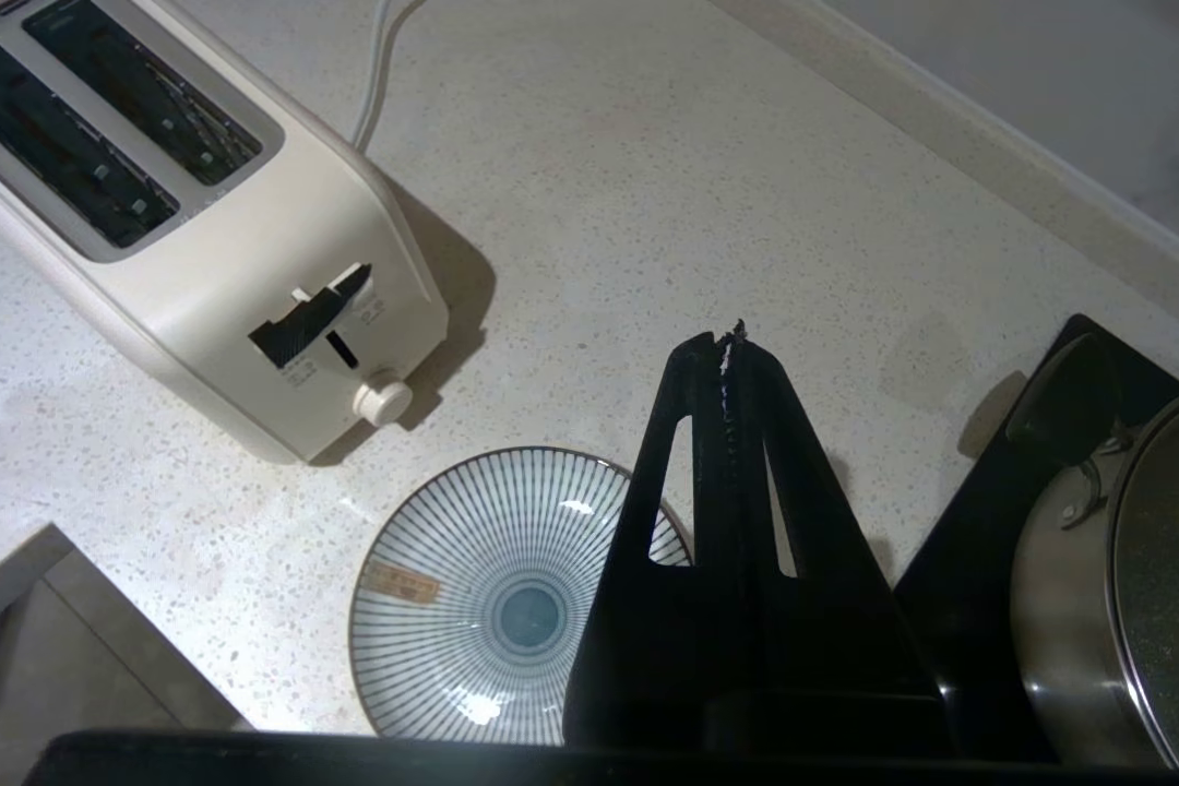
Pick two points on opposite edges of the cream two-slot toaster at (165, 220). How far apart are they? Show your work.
Physical size ≈ 12.7 cm
Opposite edges: (86, 320), (274, 86)
Size in pixels = √((274 − 86)² + (320 − 86)²) = 300 px
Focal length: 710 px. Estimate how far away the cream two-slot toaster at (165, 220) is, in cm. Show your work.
Distance = focal length × physical size ÷ size in pixels = 710 × 12.7 ÷ 300 = 30.1 cm
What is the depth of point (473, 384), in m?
0.445
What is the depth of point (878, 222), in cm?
52.3
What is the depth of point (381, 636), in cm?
37.0
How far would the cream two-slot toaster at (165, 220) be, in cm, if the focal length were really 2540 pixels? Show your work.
Distance = focal length × physical size ÷ size in pixels = 2540 × 12.7 ÷ 300 = 107.5 cm
